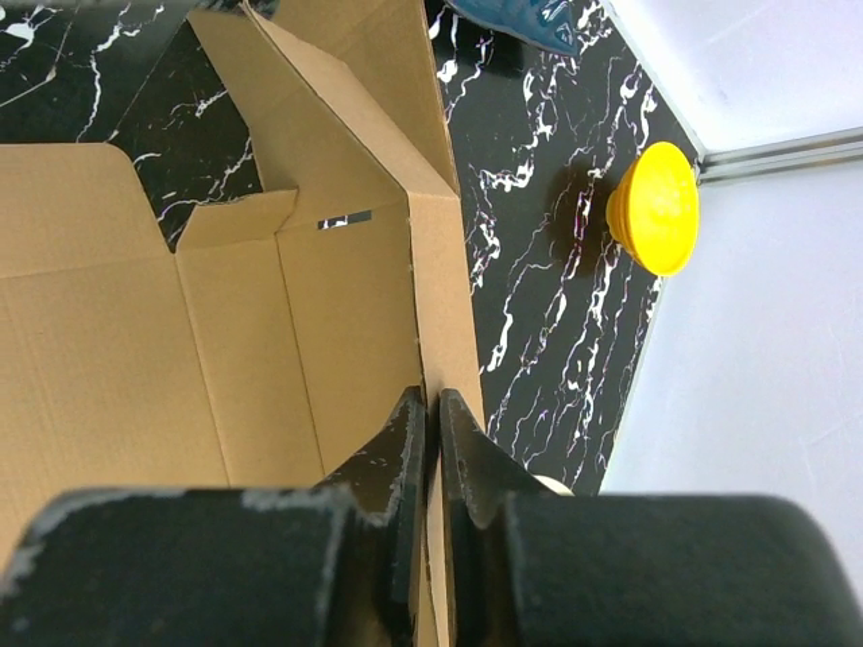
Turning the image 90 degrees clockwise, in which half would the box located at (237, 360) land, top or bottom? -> top
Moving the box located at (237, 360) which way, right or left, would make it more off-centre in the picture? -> left
